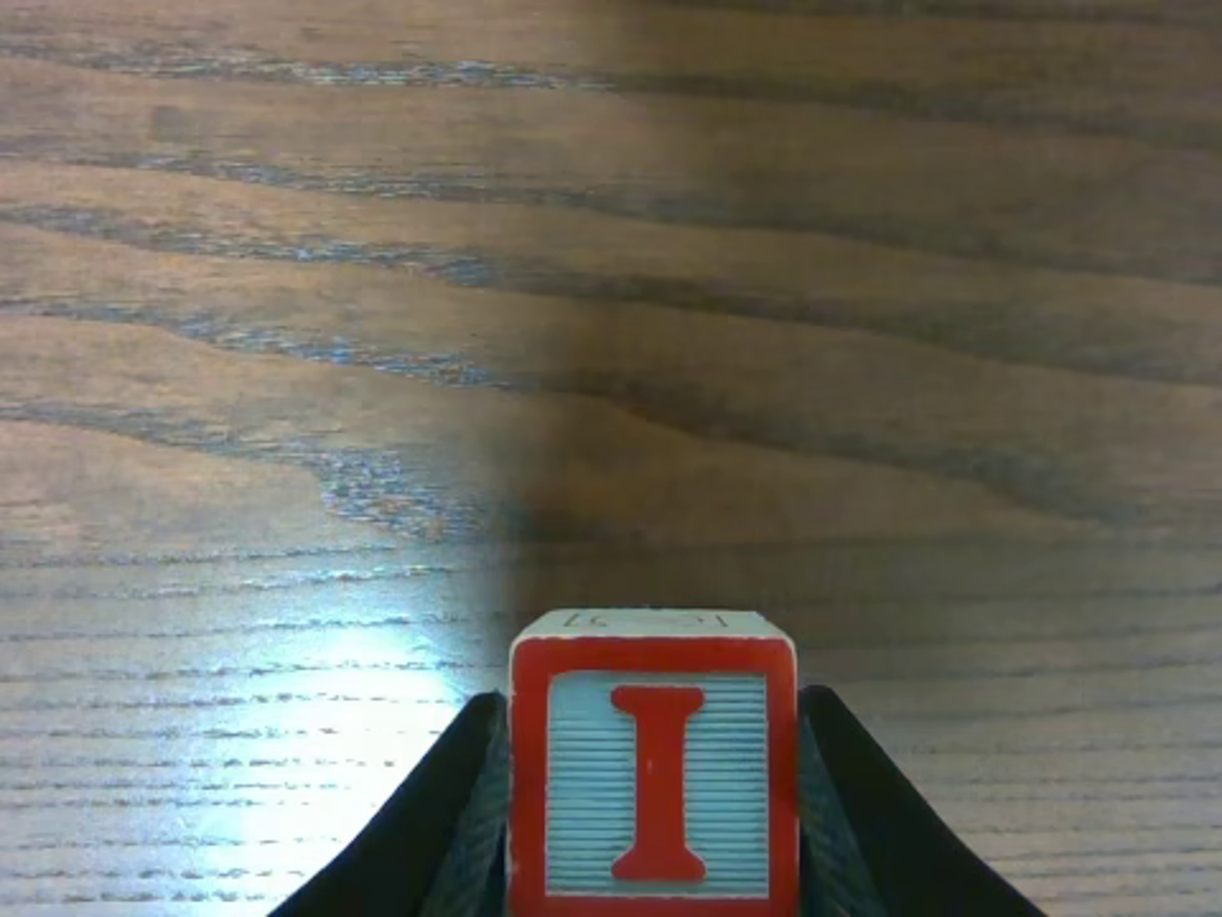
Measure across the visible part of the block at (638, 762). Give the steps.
Physical size: about 2.7 cm
Edges: (512, 762), (793, 762)
Apparent size = 793 - 512 = 281 px
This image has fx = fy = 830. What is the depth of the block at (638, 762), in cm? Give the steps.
Depth = focal length * physical size / apparent size = 830 * 2.7 / 281 = 8.0 cm
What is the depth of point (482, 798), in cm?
7.7
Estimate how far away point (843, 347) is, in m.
0.11
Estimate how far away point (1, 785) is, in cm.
11.5
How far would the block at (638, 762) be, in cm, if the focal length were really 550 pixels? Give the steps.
Depth = focal length * physical size / apparent size = 550 * 2.7 / 281 = 5.3 cm
